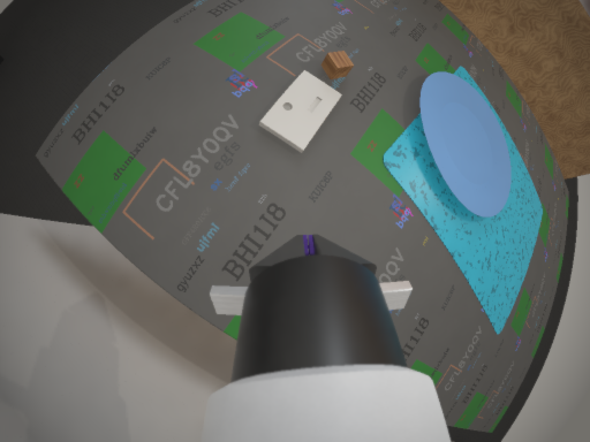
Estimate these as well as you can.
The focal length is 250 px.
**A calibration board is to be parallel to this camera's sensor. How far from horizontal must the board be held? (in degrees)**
14 degrees

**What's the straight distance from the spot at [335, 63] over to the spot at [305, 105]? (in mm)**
67 mm

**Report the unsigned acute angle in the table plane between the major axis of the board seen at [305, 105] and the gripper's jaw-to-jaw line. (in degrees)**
57 degrees

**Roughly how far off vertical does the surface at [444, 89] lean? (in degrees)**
77 degrees

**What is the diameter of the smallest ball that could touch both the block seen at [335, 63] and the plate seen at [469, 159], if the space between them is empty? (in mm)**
106 mm

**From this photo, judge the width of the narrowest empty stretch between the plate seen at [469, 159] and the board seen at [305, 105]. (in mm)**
113 mm

